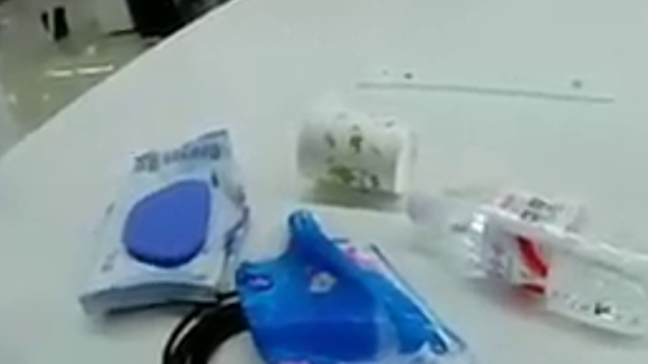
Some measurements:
How wide should I open the fingers to get around the small white roll @ (358,152), in millimeters? Answer in JSON.
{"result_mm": 59}

I need the length of the small white roll @ (358,152). In millimeters, please. Answer in JSON.
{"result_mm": 87}

How far away from the viewer does the small blue packet @ (173,228) sit, in millimeters? Answer in JSON.
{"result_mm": 412}

What distance separates the small white roll @ (358,152) from the small blue packet @ (173,228), in millimeters? Answer in JSON.
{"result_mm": 156}

